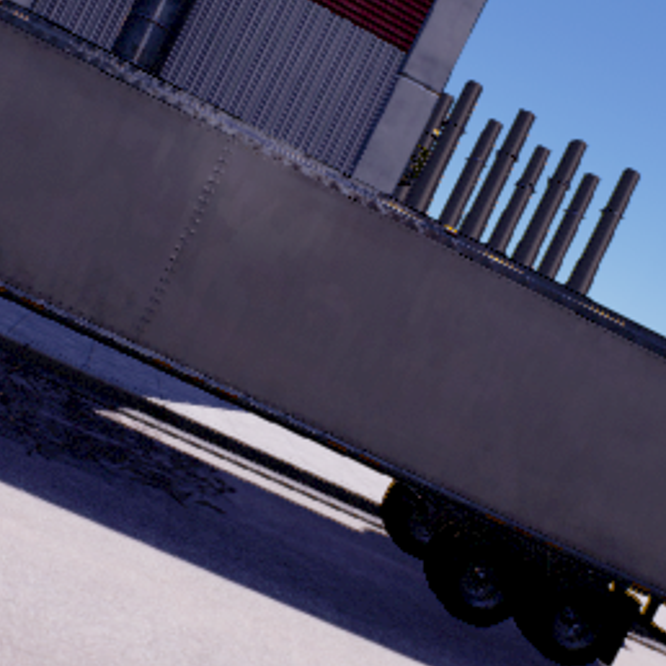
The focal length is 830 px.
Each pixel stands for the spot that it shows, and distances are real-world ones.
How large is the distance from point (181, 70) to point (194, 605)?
12094mm

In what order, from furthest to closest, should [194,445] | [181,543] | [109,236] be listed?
[194,445], [109,236], [181,543]

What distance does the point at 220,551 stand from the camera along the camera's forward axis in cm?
811

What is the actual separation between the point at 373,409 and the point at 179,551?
115 inches

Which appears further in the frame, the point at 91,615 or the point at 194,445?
the point at 194,445

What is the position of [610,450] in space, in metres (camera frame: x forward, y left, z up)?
(10.18, -3.22, -1.35)

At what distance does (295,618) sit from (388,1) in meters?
13.3

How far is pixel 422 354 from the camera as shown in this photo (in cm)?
957

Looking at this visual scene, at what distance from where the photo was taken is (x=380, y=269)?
9.36m

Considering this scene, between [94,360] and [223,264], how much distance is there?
4925 mm

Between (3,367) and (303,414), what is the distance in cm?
434

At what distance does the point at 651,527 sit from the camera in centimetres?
1040

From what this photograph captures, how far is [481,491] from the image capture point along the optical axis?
9.91 meters

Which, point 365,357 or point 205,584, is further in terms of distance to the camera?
point 365,357

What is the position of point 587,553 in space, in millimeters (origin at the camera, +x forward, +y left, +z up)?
(10265, -2950, -2570)

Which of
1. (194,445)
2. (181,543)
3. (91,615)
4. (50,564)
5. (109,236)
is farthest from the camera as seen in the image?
(194,445)

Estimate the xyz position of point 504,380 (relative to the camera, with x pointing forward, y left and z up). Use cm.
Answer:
(981, -194, -52)

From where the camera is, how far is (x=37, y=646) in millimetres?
4849

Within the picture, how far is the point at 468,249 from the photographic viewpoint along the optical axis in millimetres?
9530

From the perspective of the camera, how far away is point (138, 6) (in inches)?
550

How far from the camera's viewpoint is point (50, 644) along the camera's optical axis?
16.2 ft

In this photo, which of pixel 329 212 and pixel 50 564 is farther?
pixel 329 212

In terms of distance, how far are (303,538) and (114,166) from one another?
488 cm
